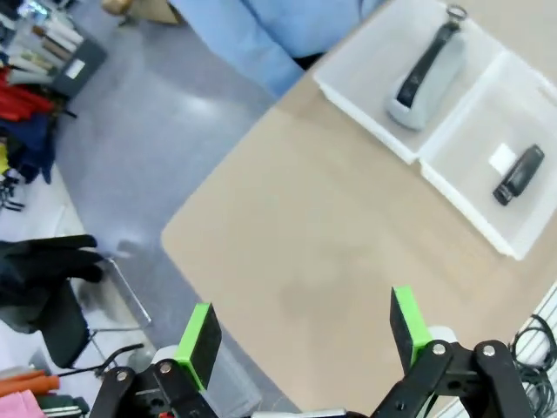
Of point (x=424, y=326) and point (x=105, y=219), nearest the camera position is point (x=424, y=326).
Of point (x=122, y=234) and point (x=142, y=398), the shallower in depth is point (x=142, y=398).
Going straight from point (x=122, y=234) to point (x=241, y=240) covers 1.50 meters.
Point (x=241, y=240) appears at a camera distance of 0.55 meters.
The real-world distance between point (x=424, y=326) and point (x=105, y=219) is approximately 2.08 meters.
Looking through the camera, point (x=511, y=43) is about 0.45 meters away.
